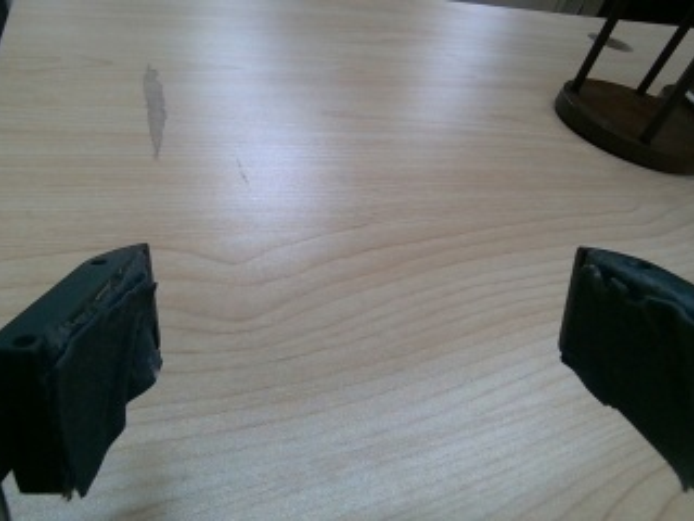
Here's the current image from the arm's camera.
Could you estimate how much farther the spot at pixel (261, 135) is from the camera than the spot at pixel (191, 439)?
Around 111 millimeters deeper.
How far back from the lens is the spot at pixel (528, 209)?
About 236 millimeters from the camera.
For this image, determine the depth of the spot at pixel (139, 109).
Maybe 223 millimeters.
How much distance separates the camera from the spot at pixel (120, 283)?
Roughly 78 millimeters from the viewpoint.
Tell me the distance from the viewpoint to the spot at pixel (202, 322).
145 millimeters.
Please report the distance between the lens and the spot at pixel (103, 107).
The depth is 218 millimeters.
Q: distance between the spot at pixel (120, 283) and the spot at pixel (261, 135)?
My estimate is 166 millimeters.
